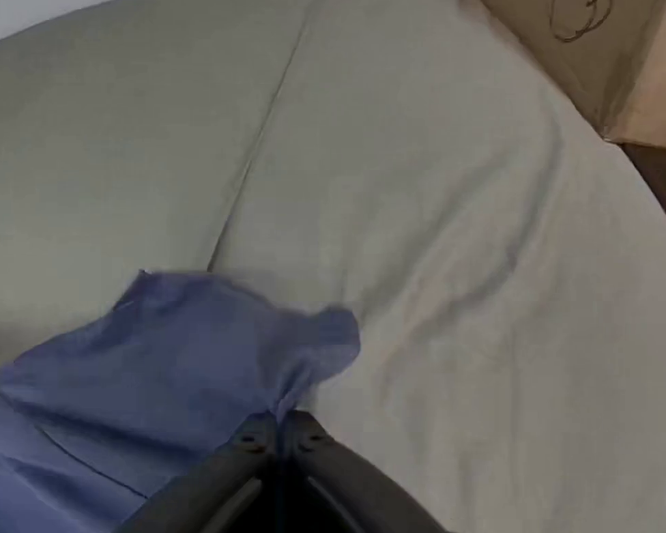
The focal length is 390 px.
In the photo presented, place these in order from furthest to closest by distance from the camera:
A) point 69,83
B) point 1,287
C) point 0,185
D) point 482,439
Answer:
point 69,83
point 0,185
point 1,287
point 482,439

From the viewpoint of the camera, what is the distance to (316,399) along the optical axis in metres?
0.221

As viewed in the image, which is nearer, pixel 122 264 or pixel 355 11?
pixel 122 264

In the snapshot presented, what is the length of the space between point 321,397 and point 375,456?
1.88 inches

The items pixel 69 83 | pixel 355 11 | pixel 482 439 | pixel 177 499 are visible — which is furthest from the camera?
pixel 355 11

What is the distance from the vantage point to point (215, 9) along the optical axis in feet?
1.723

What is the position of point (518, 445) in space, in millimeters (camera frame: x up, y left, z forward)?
(-108, -117, 208)

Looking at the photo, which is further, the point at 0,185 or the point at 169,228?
the point at 0,185

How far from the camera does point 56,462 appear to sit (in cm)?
17.9

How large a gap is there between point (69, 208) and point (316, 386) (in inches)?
10.62

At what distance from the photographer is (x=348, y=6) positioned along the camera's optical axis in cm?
52.1

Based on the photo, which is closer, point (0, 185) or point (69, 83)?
point (0, 185)

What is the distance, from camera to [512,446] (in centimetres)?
20.7

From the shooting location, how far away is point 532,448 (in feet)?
0.677

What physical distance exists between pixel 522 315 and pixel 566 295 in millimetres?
46

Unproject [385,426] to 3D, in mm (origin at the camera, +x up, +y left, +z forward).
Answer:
(-93, -33, 214)

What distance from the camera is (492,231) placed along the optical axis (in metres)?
0.290

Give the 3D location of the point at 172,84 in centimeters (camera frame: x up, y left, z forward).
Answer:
(21.7, 18.4, 39.7)

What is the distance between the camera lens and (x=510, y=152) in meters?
0.341

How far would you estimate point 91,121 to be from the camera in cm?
36.4

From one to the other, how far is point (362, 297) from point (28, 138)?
437 mm

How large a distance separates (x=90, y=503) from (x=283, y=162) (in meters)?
0.294

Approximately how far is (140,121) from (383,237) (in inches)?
11.15
